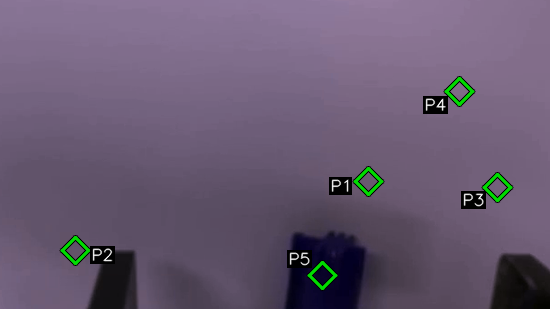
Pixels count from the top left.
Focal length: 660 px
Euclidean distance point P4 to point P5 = 0.06 m.
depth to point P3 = 0.17 m.
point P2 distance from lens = 0.17 m.
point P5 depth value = 0.17 m.
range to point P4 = 0.17 m.
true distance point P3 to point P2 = 0.11 m.
